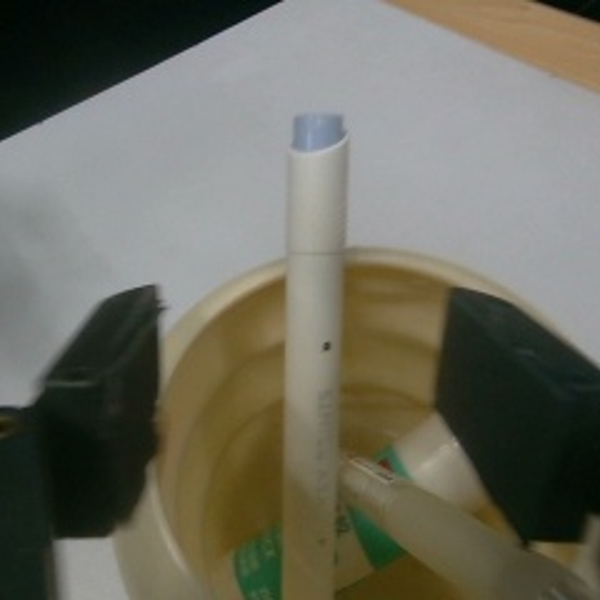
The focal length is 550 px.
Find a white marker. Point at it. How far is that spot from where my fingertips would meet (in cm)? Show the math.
Where the fingertips would meet: at (289, 331), depth ≈ 11.2 cm
White marker: at (311, 296), depth ≈ 11.4 cm
Forward = object depth − fingertip depth = 11.4 − 11.2 = 0.2 cm
Right of the fingertips ≈ 0.5 cm
Down from the fingertips ≈ -0.7 cm
Distance = √(forward² + right² + down²) = √(0.2² + 0.5² + (-0.7)²) = 0.9 cm
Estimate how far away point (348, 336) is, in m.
0.154
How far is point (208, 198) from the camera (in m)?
0.292
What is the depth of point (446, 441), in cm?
14.0
